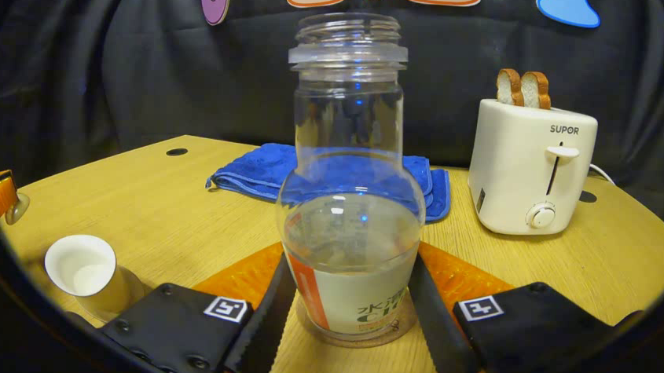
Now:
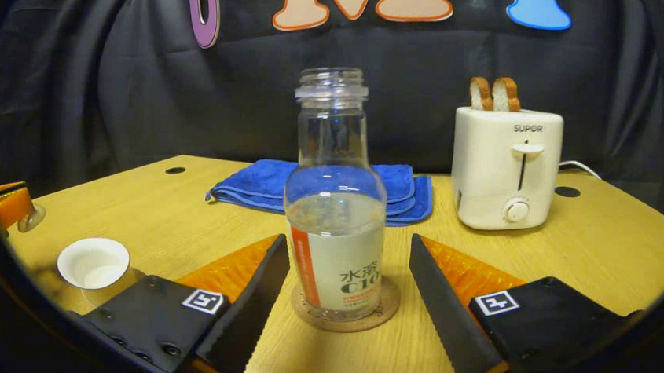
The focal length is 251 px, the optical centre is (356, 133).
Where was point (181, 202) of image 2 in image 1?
[180, 188]
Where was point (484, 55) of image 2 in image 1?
[511, 47]
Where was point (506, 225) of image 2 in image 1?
[528, 231]
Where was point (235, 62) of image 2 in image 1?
[244, 39]
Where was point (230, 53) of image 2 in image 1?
[240, 29]
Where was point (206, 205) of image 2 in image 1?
[206, 192]
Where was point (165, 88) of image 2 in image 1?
[170, 67]
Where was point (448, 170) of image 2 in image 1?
[465, 165]
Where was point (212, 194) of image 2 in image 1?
[213, 180]
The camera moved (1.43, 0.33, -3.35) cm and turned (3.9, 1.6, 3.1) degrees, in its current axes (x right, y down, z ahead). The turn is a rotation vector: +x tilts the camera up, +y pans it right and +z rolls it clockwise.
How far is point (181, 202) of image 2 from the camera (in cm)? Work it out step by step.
Match in image 1: (180, 188)
Lens distortion: too large to triangulate
Estimated depth ≈ 35.9 cm
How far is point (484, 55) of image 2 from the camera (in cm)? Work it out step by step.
Match in image 1: (511, 47)
Lens distortion: too large to triangulate
Estimated depth ≈ 42.6 cm
